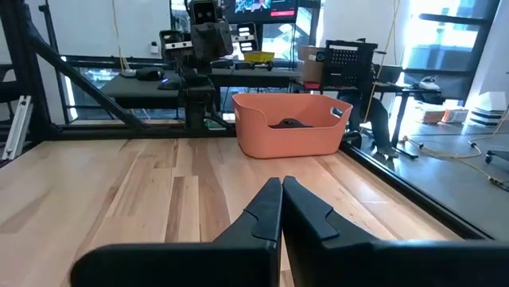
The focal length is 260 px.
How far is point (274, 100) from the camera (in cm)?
71.4
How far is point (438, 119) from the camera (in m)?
4.21
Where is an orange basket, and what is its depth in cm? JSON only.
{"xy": [266, 143], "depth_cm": 56.5}
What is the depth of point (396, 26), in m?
3.73
